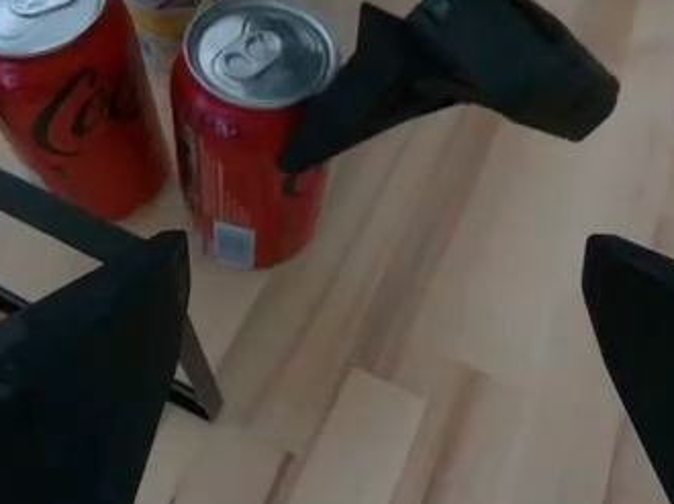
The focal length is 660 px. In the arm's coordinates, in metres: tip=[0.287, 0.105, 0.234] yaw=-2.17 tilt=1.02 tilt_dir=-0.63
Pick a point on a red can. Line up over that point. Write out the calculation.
Red can: pixel (252, 129)
Where the gripper would land: below the image
Offset right in the image ≈ -0.037 m
Offset up in the image ≈ 0.092 m
Image right, in the arm's axes = (cos(yaw), sin(yaw)) = (cos(-2.17), sin(-2.17)) = (-0.564, -0.826)
Image up, in the arm's axes = (-sin(yaw), cos(yaw)) = (0.826, -0.564)
Move = offset right × image right + offset up × image up = -0.037 × (-0.564, -0.826) + 0.092 × (0.826, -0.564) = (0.097, -0.021) m
New position = tip + move = (0.287, 0.105) + (0.097, -0.021) = (0.384, 0.084) m
Distance to move = √(0.097² + (-0.021)²) = 0.099 m
Lined up before the move (within 0.02 m)? 0.099 ≥ 0.02, so no
